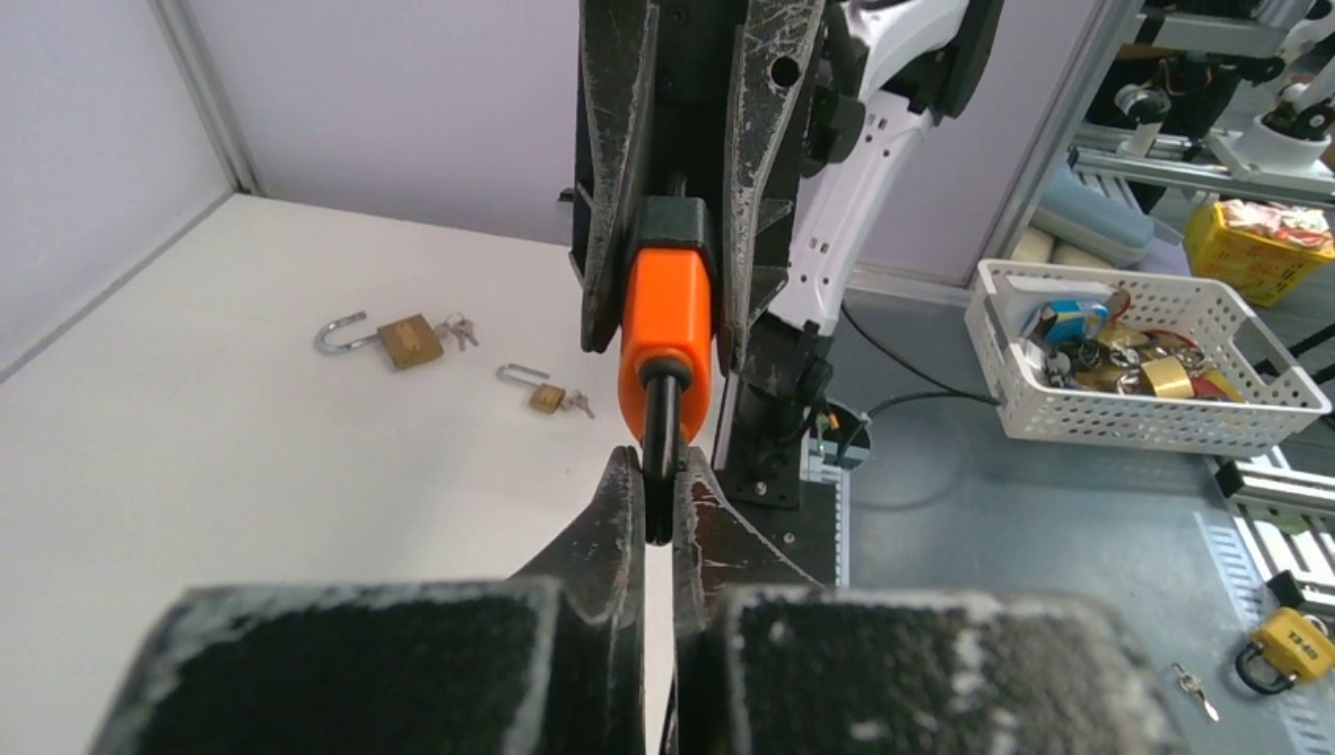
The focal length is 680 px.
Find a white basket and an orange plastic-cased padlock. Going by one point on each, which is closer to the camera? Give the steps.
White basket: at (1194, 307), depth: about 77.6 cm
Orange plastic-cased padlock: at (665, 318), depth: about 13.4 cm
Compare the depths: 13.4 < 77.6
Answer: orange plastic-cased padlock
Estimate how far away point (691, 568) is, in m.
0.08
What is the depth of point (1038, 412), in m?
0.65
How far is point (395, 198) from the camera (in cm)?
94.1
